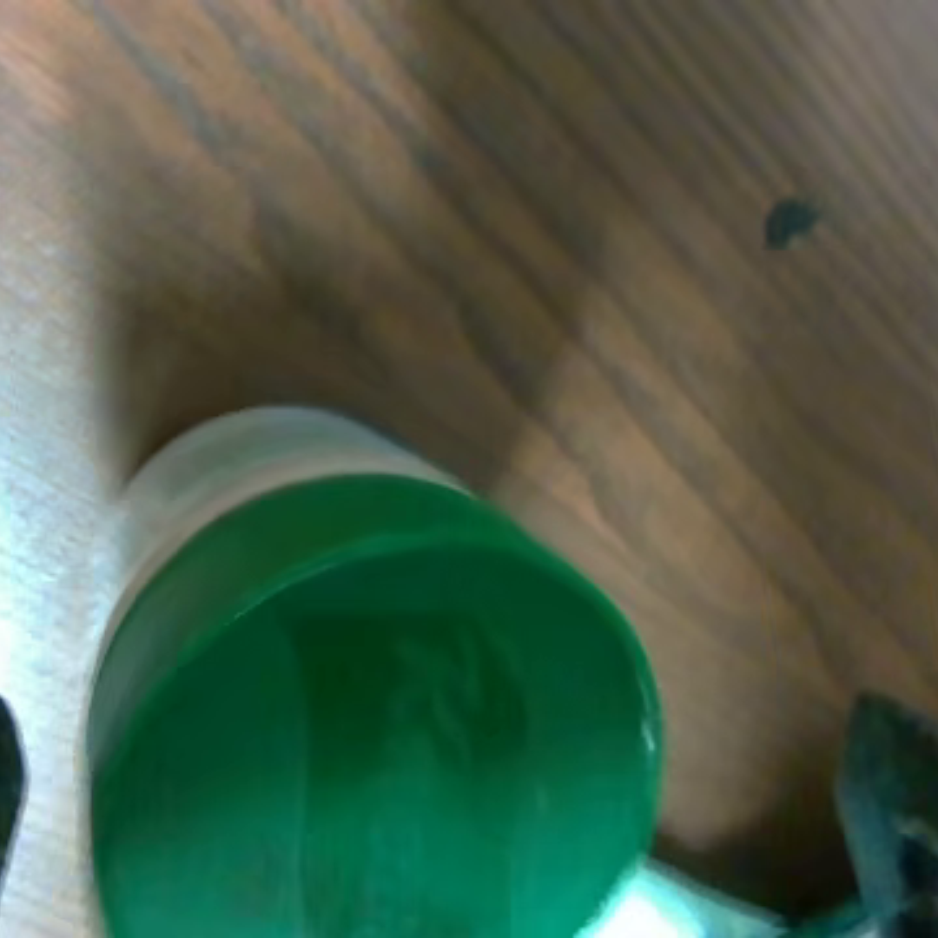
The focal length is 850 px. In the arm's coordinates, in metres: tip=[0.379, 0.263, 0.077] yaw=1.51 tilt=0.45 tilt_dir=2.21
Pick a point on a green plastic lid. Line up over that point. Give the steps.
Green plastic lid: pixel (371, 730)
Going straight down, the gripper lands at: (417, 775)
Offset right in the picture ≈ -0.006 m
Offset up in the picture ≈ 0.008 m
Picture right, in the arm's axes = (cos(yaw), sin(yaw)) = (cos(1.51), sin(1.51)) = (0.061, 0.998)
Picture up, in the arm's axes = (-sin(yaw), cos(yaw)) = (-0.998, 0.061)
Move = offset right · picture right + offset up · picture up = -0.006 · (0.061, 0.998) + 0.008 · (-0.998, 0.061) = (-0.008, -0.006) m
Goal = tip + move = (0.379, 0.263) + (-0.008, -0.006) = (0.371, 0.257) m
Distance to move = √((-0.008)² + (-0.006)²) = 0.010 m
Lined up to begin with (within 0.02 m)? 0.010 < 0.02, so yes
